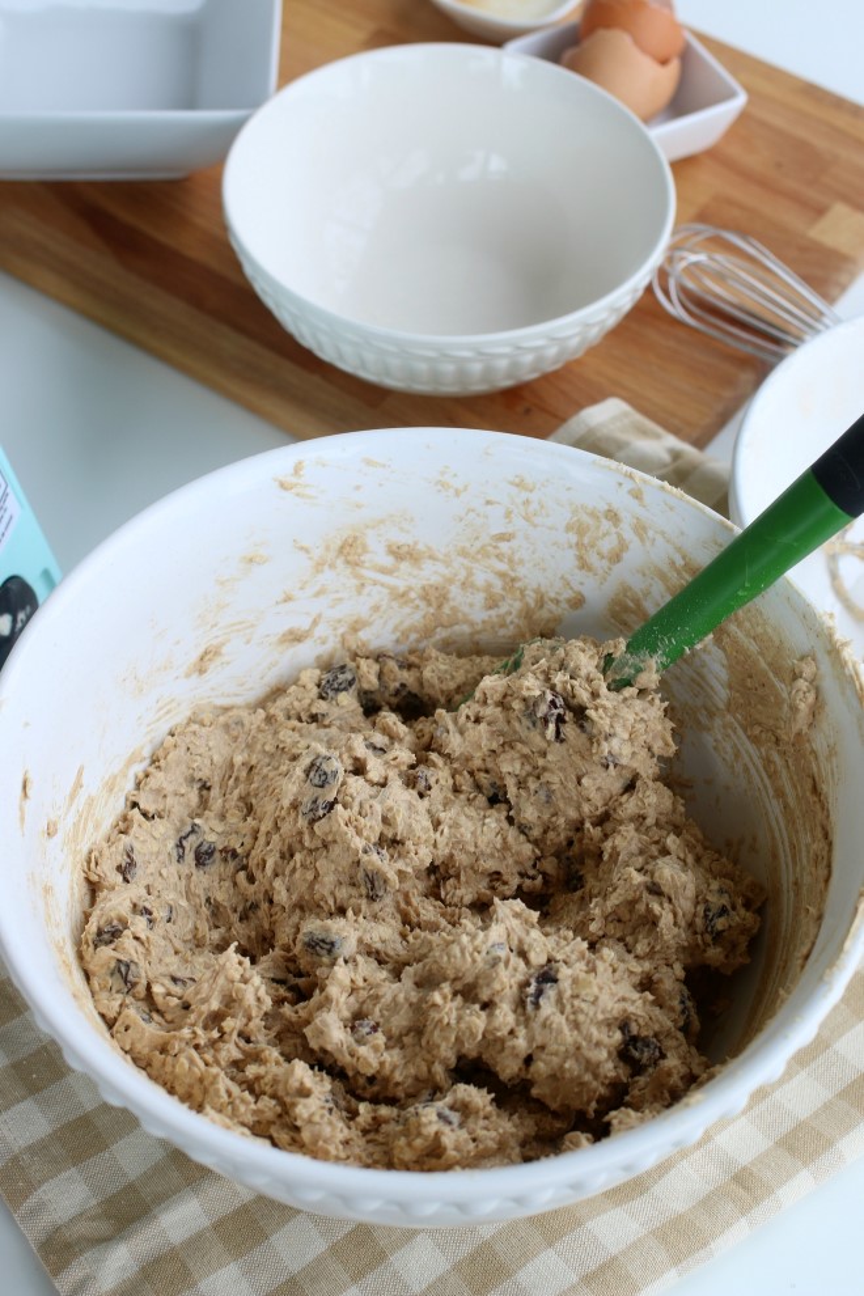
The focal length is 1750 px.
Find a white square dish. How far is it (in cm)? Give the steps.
Position in the image: (689, 104)
Edges: (508, 41), (733, 119)
Apparent span = √((733 - 508)² + (119 - 41)²) = 238 px
Real span ≈ 10.0 cm
Depth = focal length × real span / apparent span = 1750 × 10.0 / 238 = 73.5 cm
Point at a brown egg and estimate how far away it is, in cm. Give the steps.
Position in the image: (625, 71)
Edges: (574, 45), (672, 96)
Apparent span = √((672 - 574)² + (96 - 45)²) = 110 px
Real span ≈ 4.5 cm
Depth = focal length × real span / apparent span = 1750 × 4.5 / 110 = 71.6 cm
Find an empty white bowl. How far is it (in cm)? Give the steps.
Position in the image: (448, 216)
Edges: (224, 204), (672, 220)
Apparent span = √((672 - 224)² + (220 - 204)²) = 448 px
Real span ≈ 18.1 cm
Depth = focal length × real span / apparent span = 1750 × 18.1 / 448 = 70.7 cm
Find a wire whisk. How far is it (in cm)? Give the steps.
Position in the image: (738, 292)
Edges: (665, 255), (821, 331)
Apparent span = √((821 - 665)² + (331 - 255)²) = 174 px
Real span ≈ 6.9 cm
Depth = focal length × real span / apparent span = 1750 × 6.9 / 174 = 69.4 cm
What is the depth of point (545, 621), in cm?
56.8
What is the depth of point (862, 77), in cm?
80.8
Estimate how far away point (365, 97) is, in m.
0.716
